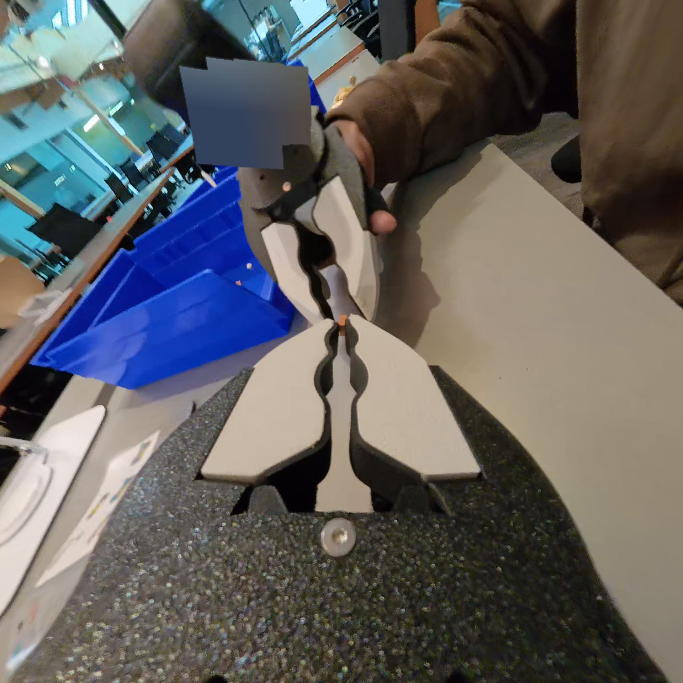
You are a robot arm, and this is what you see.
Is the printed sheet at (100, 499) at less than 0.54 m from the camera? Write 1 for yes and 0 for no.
1
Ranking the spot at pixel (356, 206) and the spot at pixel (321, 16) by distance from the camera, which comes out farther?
The spot at pixel (321, 16).
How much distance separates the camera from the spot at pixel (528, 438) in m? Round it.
0.15 m.
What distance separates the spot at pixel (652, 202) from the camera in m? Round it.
0.20 m.
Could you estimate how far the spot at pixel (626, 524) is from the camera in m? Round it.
0.12 m.
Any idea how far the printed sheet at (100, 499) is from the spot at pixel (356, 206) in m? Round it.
0.35 m.
